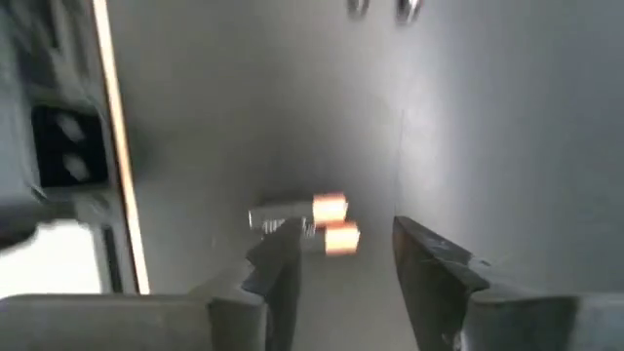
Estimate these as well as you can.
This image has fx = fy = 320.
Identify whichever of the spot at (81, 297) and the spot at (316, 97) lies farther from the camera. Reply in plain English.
Of the pair the spot at (81, 297) and the spot at (316, 97), the one farther out is the spot at (316, 97).
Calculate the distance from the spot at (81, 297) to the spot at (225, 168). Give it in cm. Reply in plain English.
The 3D distance between the spot at (81, 297) and the spot at (225, 168) comes to 14 cm.
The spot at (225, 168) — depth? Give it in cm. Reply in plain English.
The spot at (225, 168) has a depth from the camera of 17 cm.
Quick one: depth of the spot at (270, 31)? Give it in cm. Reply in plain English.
Along the camera's viewing axis, the spot at (270, 31) is 17 cm out.
